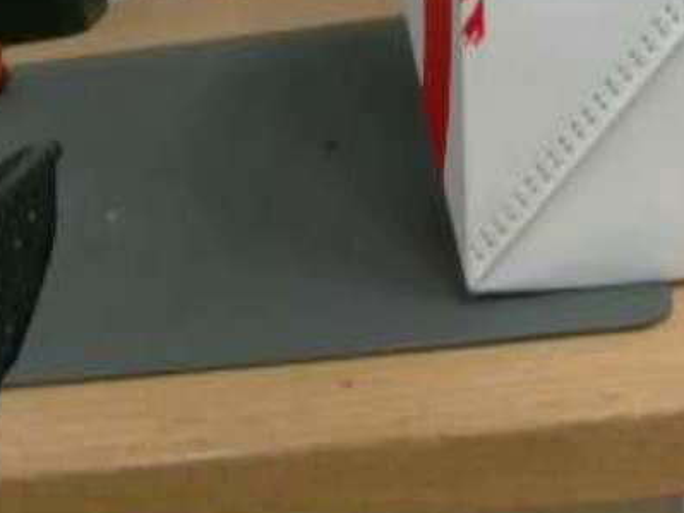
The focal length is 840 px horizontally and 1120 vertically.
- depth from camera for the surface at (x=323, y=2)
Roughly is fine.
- 29 inches
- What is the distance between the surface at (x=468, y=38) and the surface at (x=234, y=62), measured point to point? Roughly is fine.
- 14 inches
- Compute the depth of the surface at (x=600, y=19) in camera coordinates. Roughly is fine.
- 10 inches
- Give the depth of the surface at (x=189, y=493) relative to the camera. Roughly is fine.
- 10 inches
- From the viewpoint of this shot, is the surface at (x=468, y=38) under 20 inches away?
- Yes
